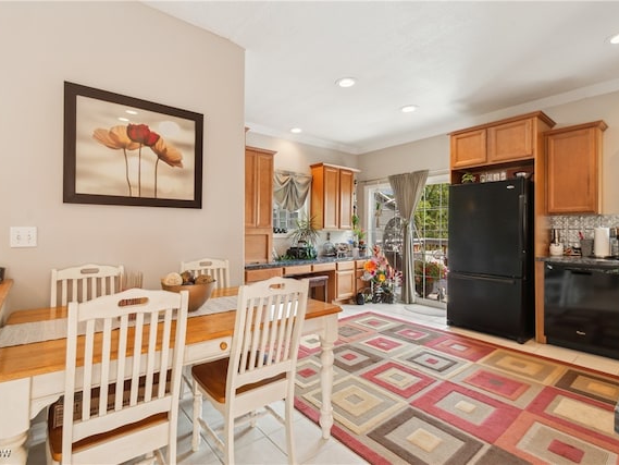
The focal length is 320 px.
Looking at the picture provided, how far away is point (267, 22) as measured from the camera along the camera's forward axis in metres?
2.47

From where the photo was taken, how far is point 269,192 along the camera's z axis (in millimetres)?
4630

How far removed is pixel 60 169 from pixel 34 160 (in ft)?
0.43

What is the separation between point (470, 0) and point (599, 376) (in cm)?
320

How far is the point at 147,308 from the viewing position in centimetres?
119

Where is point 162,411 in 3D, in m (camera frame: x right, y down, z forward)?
(-0.61, 0.74, 1.31)

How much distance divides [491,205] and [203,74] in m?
3.35

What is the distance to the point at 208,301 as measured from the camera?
2050 mm

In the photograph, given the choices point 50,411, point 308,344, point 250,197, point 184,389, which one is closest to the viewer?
point 50,411

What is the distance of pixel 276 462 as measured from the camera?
5.76 feet

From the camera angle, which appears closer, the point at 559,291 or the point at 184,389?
the point at 184,389

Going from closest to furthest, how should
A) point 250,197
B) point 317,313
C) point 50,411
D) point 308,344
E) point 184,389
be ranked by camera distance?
point 50,411, point 317,313, point 184,389, point 308,344, point 250,197

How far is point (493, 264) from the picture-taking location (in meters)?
3.82

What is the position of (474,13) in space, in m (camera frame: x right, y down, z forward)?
(1.21, -1.60, 2.42)

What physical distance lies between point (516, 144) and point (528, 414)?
9.36 ft

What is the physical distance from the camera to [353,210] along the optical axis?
600 centimetres

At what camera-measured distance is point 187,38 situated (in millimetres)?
2444

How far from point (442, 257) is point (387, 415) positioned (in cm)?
357

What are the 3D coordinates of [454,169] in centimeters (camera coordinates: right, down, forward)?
(189, -83, 433)

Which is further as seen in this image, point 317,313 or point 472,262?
point 472,262

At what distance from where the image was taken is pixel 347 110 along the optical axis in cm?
438

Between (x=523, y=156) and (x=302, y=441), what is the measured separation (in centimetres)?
369

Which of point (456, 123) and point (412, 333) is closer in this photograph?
point (412, 333)
